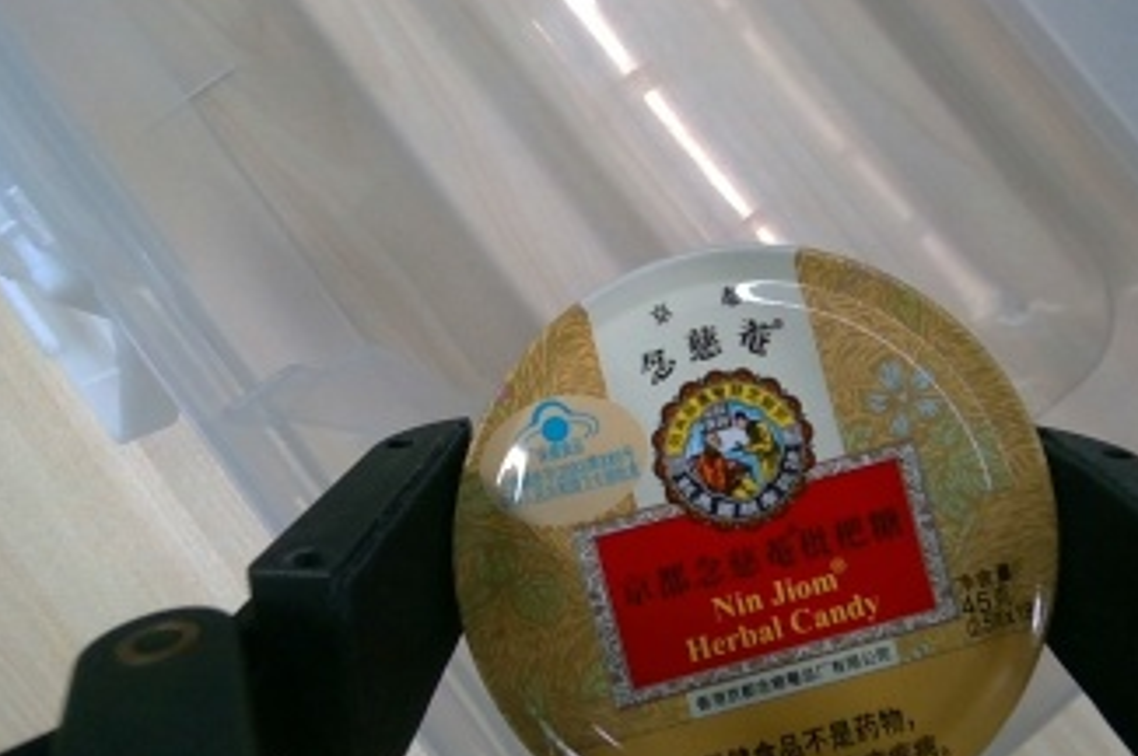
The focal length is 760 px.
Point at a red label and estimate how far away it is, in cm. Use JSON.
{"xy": [726, 596], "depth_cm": 7.5}
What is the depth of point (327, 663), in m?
0.063
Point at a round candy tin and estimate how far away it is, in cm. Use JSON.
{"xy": [758, 505], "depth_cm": 7.6}
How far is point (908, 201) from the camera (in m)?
0.216
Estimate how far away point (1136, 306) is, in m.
0.217
